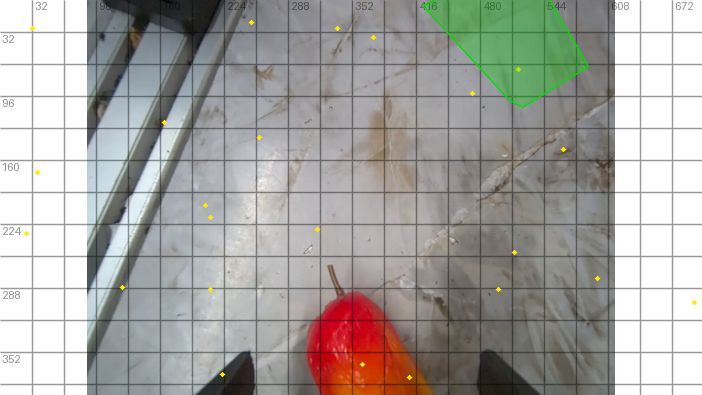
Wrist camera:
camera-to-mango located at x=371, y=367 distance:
9.5 cm
